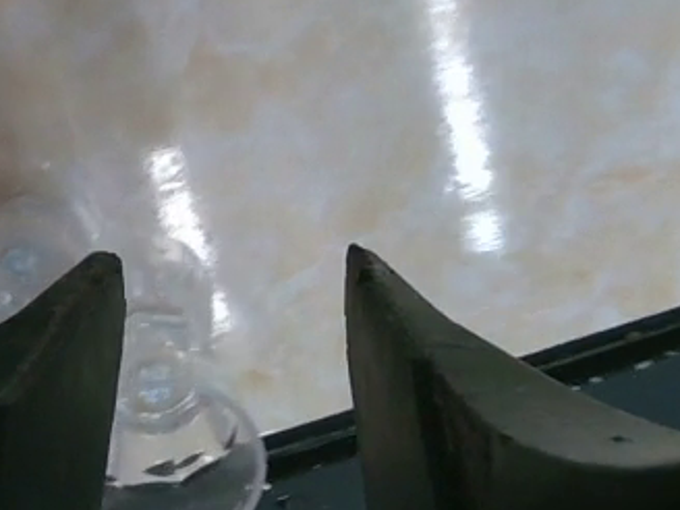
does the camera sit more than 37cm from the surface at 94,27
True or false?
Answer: False.
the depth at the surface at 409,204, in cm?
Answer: Close to 32.2cm.
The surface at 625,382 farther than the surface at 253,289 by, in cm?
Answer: 5.8cm.
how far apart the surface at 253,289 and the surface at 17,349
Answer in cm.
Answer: Somewhere around 22.2cm.
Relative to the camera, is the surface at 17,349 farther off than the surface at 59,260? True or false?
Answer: False.
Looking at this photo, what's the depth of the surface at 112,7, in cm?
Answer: The depth is 26.7cm.
